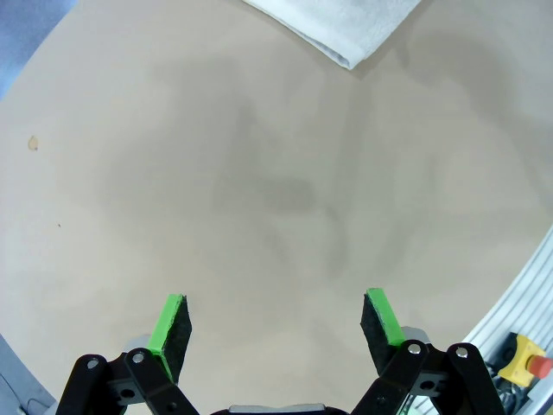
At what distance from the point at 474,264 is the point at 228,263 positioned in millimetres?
250

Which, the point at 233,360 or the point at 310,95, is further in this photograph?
the point at 233,360

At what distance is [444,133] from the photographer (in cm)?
26.9

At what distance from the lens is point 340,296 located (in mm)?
282

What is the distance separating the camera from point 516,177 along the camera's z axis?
0.886 ft

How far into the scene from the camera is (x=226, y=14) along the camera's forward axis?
0.264 metres

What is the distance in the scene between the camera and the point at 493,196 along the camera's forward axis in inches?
10.71

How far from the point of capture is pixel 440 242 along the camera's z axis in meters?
0.277

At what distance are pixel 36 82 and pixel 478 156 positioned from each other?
0.501m

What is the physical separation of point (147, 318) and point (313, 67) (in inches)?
11.53

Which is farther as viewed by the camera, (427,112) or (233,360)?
(233,360)

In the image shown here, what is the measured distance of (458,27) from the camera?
259 mm

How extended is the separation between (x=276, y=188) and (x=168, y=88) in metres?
0.142

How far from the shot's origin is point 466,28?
10.18 inches

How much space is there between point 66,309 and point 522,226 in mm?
523

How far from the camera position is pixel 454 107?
0.875 feet

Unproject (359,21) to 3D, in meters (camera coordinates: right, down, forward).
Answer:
(0.084, -0.190, 0.262)

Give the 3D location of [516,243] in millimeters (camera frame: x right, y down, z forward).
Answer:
(268, 33, 275)

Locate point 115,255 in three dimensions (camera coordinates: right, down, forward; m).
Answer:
(-0.160, 0.042, 0.284)

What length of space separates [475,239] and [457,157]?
86 millimetres
